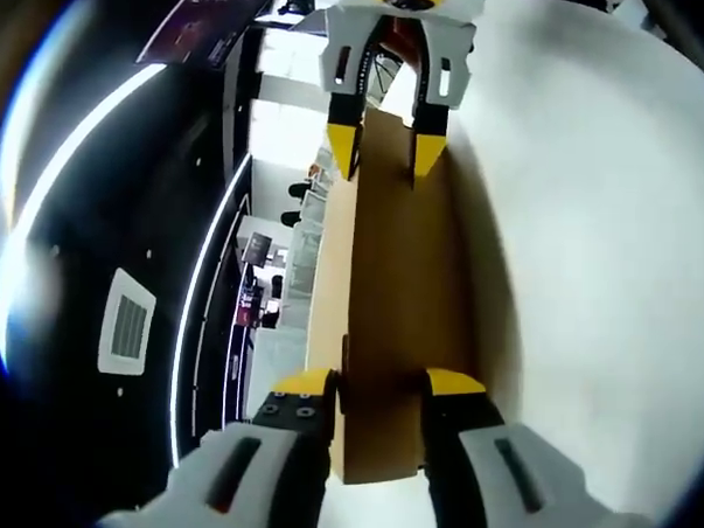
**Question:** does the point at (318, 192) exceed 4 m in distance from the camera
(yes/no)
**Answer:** no

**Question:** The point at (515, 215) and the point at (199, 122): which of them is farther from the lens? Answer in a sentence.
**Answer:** Seen from the camera, of the point at (515, 215) and the point at (199, 122) the further one is the point at (199, 122).

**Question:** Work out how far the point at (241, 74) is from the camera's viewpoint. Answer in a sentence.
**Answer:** In this image, the depth of the point at (241, 74) is roughly 3.38 m.

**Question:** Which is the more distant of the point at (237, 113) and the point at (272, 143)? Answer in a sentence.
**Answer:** Of the point at (237, 113) and the point at (272, 143), the camera is farther from the point at (272, 143).

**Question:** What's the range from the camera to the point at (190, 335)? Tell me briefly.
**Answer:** The depth of the point at (190, 335) is 3.97 m.

